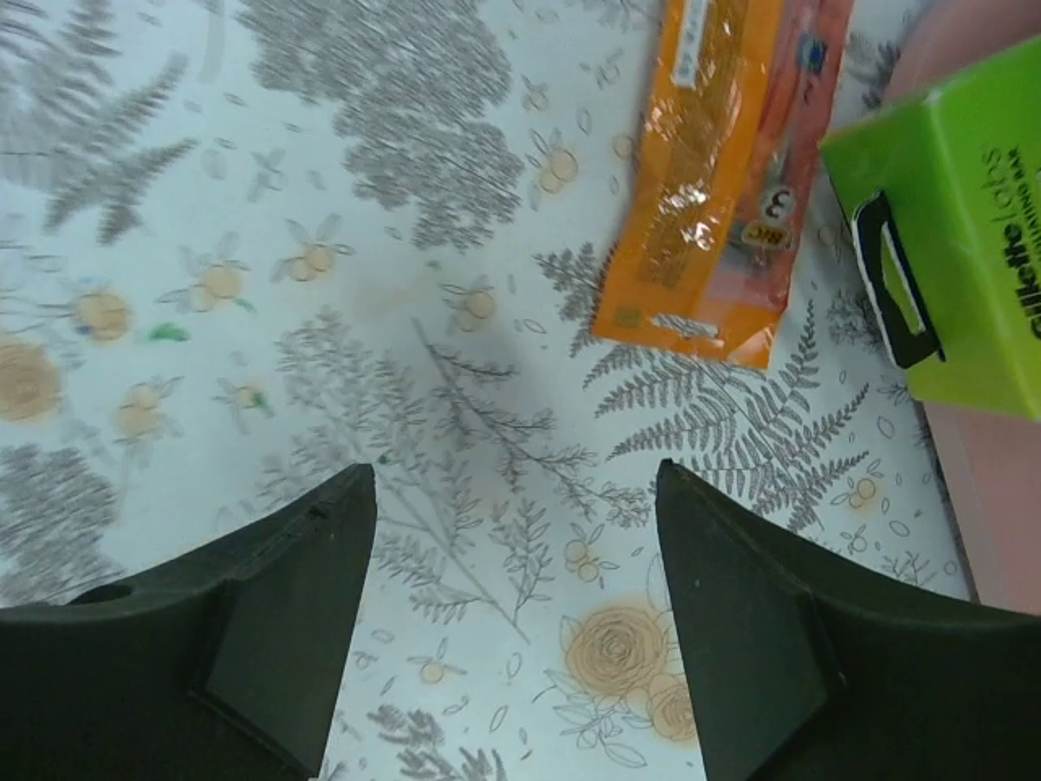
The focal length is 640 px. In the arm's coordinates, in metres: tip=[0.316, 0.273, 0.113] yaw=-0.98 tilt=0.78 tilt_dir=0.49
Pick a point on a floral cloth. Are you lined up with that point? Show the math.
Floral cloth: pixel (309, 228)
Going straight down, the gripper lands at: (491, 421)
Offset right in the picture ≈ -0.066 m
Offset up in the picture ≈ 0.072 m
Picture right, in the arm's axes = (cos(yaw), sin(yaw)) = (cos(-0.98), sin(-0.98)) = (0.557, -0.830)
Picture up, in the arm's axes = (-sin(yaw), cos(yaw)) = (0.830, 0.557)
Move = offset right × picture right + offset up × picture up = -0.066 × (0.557, -0.830) + 0.072 × (0.830, 0.557) = (0.023, 0.095) m
Goal = tip + move = (0.316, 0.273) + (0.023, 0.095) = (0.339, 0.368) m
Distance to move = √(0.023² + 0.095²) = 0.098 m
Lined up (within 0.02 m)? 0.098 ≥ 0.02, so no
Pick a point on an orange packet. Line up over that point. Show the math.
Orange packet: pixel (718, 41)
Going straight down, the gripper lands at: (491, 421)
Offset right in the picture ≈ 0.076 m
Offset up in the picture ≈ 0.135 m
Picture right, in the arm's axes = (cos(yaw), sin(yaw)) = (cos(-0.98), sin(-0.98)) = (0.557, -0.830)
Picture up, in the arm's axes = (-sin(yaw), cos(yaw)) = (0.830, 0.557)
Move = offset right × picture right + offset up × picture up = 0.076 × (0.557, -0.830) + 0.135 × (0.830, 0.557) = (0.154, 0.012) m
Goal = tip + move = (0.316, 0.273) + (0.154, 0.012) = (0.470, 0.285) m
Distance to move = √(0.154² + 0.012²) = 0.154 m
Lined up before the move (within 0.02 m)? 0.154 ≥ 0.02, so no
